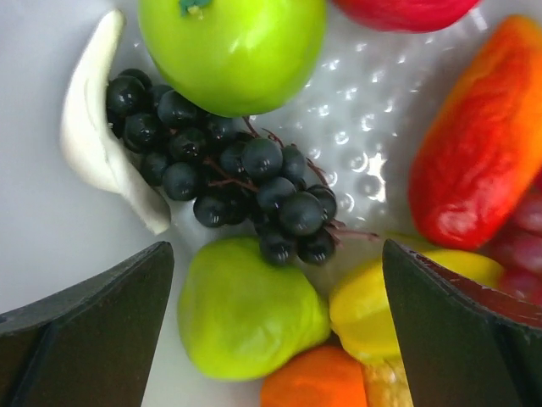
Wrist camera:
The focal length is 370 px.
In a Ken Burns effect going from the red apple at x=416, y=16 to the green apple at x=234, y=48, does the view drift left or right?
Left
If x-coordinates increased from the right edge toward the left edge, would the green apple at x=234, y=48 have a higher x-coordinate than the red apple at x=416, y=16?
Yes
